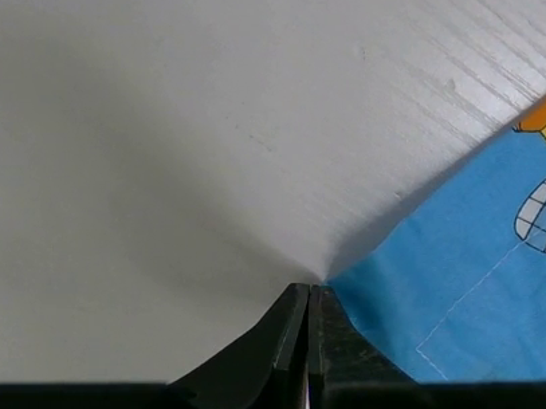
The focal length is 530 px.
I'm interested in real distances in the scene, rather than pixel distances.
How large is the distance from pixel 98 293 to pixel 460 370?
0.109 meters

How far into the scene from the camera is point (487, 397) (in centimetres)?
3.1

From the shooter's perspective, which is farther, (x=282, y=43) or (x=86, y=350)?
(x=86, y=350)

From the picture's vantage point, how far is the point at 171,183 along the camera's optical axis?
0.146 meters

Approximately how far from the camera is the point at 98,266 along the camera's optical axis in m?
0.153

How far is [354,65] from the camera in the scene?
0.136m

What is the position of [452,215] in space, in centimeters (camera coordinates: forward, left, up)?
(14.1, -5.0, -0.3)

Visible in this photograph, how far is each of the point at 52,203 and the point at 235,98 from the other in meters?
0.058

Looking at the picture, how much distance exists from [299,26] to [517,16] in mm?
55

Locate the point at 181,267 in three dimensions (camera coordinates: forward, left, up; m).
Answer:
(0.151, 0.025, -0.018)

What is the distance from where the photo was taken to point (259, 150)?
0.467 feet

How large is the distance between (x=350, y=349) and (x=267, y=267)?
5.9 centimetres

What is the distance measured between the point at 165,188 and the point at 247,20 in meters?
0.049

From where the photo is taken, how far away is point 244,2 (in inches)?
5.33

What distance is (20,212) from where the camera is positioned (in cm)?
15.2

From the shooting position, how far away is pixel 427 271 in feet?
0.475

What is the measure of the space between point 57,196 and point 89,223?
0.011 meters

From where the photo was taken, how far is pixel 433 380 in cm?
15.1

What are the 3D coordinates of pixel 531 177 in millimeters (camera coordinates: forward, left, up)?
(137, -70, 7)
